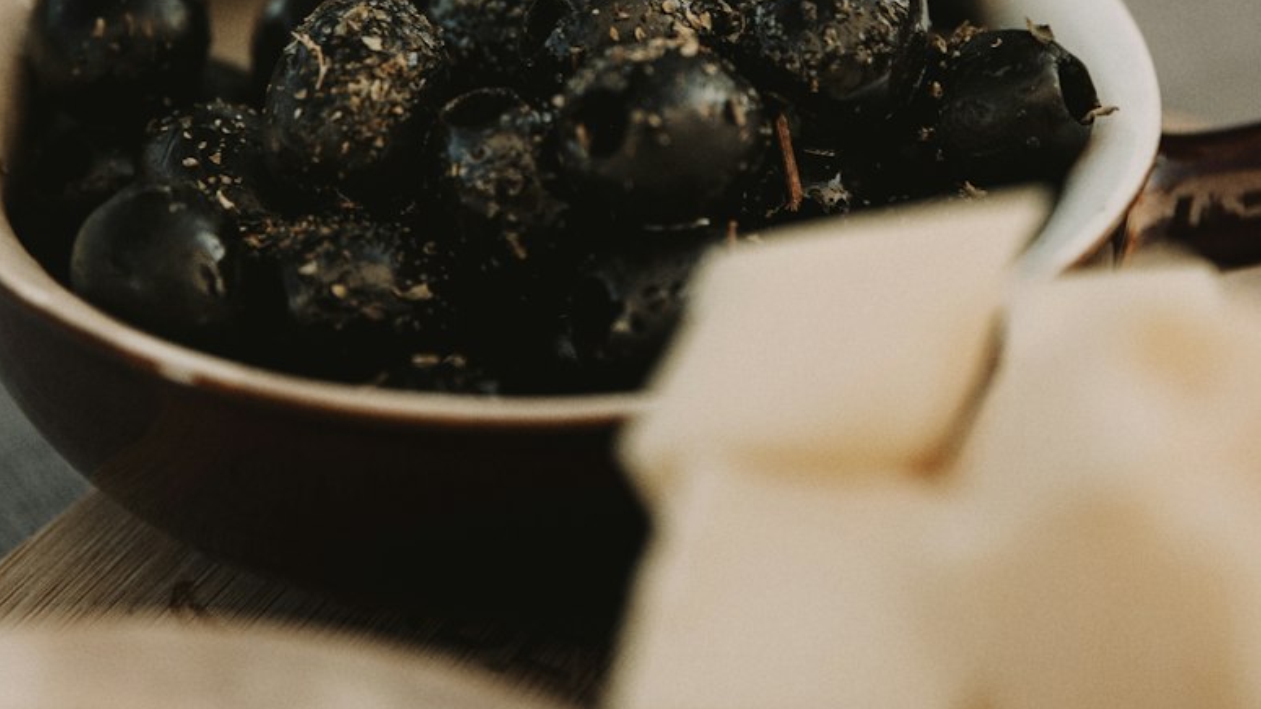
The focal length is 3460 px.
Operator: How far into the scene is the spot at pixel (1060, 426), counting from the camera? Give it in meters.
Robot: 0.280 meters.
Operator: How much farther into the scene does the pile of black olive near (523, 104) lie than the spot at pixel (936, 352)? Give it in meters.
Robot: 0.059 meters.
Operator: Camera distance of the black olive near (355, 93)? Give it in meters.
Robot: 0.351 meters.
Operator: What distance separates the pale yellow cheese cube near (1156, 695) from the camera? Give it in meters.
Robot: 0.272 meters.
